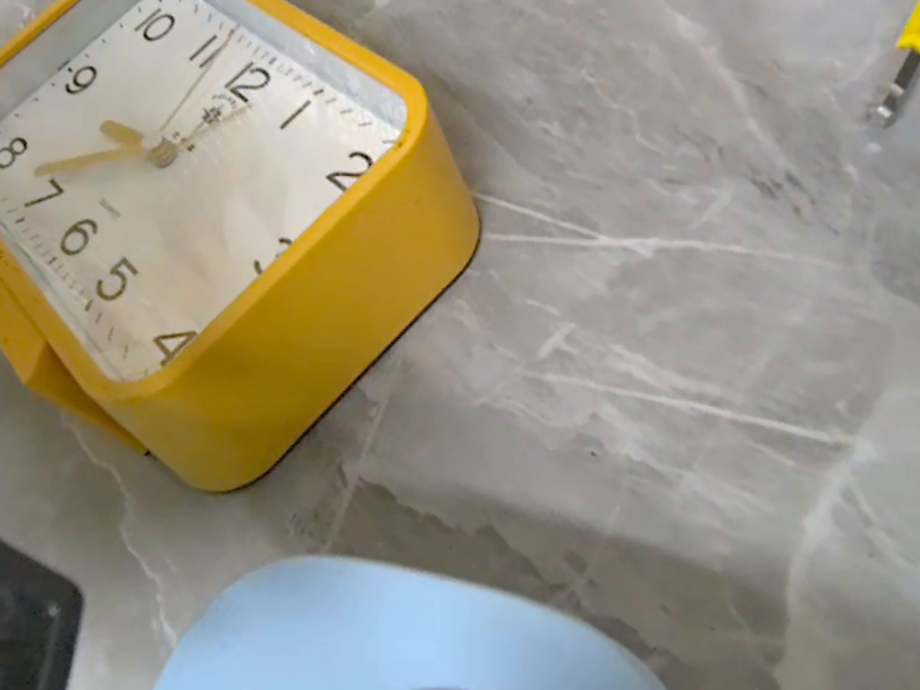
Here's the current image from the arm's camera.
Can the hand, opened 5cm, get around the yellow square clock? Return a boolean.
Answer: False
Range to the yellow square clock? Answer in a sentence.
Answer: The camera's distance to the yellow square clock comes out to 22.0cm.
